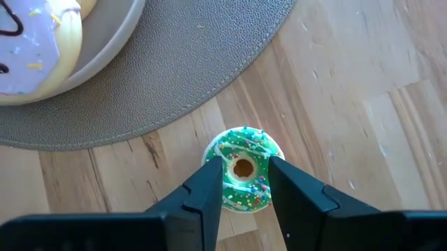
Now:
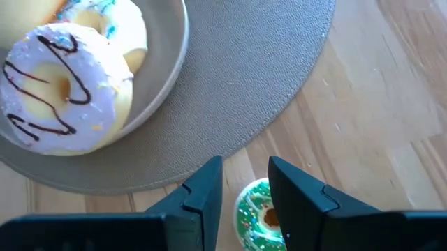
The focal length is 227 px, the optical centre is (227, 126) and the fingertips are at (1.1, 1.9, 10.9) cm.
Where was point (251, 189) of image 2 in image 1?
[219, 139]
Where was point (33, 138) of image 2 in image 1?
out of view
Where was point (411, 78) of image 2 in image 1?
[393, 22]
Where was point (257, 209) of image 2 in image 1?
[226, 159]
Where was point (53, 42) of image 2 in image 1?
out of view
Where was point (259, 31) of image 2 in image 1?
out of view
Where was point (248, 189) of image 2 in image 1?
[216, 139]
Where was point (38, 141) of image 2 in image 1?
out of view
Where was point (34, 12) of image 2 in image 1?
out of view
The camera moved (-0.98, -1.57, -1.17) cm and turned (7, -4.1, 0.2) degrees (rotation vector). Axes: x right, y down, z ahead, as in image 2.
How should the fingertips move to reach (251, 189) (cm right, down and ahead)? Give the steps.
Same point in image 1: (219, 139)
Lens distortion: small
With the camera's turn undone = (219, 139) rotated by (-7, 4.1, -0.2) degrees = (235, 167)
Disparity in y = 167 - 189 = -22 px
Pixels from centre = 167 - 126 = 41 px
Depth = (focal length * move down - pixels from centre * move ahead) / disparity = (227 * (-1.57) - 41 * (-1.17)) / (-22) = (-356.39 - (-47.97)) / (-22) = -308.42 / (-22) = 14.0 cm
Right of the camera = (x - centre x) * depth / focal length = (251 - 227) * 14.0 / 227 = 1.5 cm
Down from the camera = (y - centre y) * depth / focal length = (189 - 126) * 14.0 / 227 = 3.9 cm
Offset = (right, down, depth) - fingertips = (1.5, 3.9, 14.0) - (1.1, 1.9, 10.9) = (0.4, 2.0, 3.1) cm
Between the fingers? no
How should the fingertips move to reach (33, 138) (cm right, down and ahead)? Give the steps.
Same point in image 1: out of view, so can't triangulate
Depth by eye ~ 13.3 cm
Right of the camera = (x - centre x) * depth / focal length = (33 - 227) * 13.3 / 227 = -11.4 cm
Down from the camera = (y - centre y) * depth / focal length = (138 - 126) * 13.3 / 227 = 0.7 cm
Offset = (right, down, depth) - fingertips = (-11.4, 0.7, 13.3) - (1.1, 1.9, 10.9) = (-12.5, -1.2, 2.4) cm
Between the fingers? no
